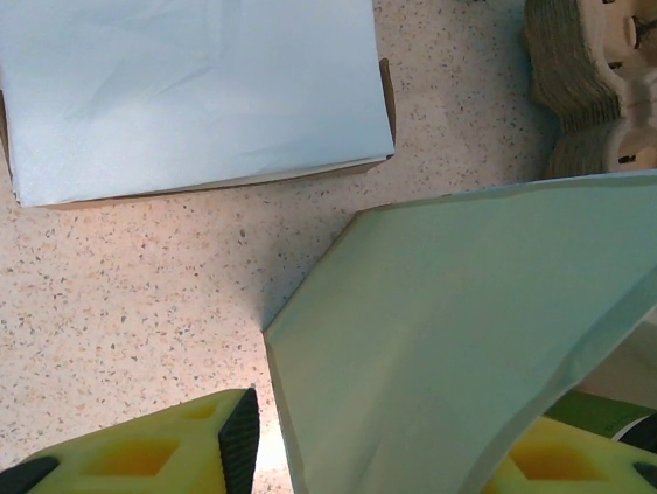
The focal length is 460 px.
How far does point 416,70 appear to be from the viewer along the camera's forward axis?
332 mm

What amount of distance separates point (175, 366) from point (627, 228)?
11.47 inches

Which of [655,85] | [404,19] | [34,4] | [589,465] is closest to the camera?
[589,465]

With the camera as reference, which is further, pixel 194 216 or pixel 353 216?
pixel 353 216

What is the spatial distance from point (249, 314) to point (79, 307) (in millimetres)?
107

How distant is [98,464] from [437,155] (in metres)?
0.31

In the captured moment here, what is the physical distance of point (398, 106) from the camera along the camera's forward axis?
1.083 ft

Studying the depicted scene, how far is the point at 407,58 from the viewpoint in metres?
0.33

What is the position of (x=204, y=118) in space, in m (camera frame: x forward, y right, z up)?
(0.247, -0.067, 0.070)

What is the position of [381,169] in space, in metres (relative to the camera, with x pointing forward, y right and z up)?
(0.329, 0.038, 0.056)

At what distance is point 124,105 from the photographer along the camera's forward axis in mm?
239

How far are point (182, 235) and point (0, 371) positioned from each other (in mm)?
139

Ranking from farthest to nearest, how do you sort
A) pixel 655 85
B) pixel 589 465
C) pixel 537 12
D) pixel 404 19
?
pixel 404 19 → pixel 537 12 → pixel 655 85 → pixel 589 465

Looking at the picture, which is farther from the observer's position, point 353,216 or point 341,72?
point 353,216

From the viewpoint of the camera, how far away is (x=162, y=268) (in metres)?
0.30

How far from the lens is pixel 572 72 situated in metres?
0.28

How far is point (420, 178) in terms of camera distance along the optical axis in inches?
13.18

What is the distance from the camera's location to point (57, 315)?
0.951 ft

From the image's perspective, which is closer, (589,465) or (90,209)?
(589,465)

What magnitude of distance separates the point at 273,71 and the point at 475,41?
177 mm

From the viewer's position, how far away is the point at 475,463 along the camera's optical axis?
0.06 metres

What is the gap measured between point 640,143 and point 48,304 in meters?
0.40

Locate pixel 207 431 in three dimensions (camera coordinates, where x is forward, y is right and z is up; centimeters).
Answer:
(7.1, -1.9, -2.9)
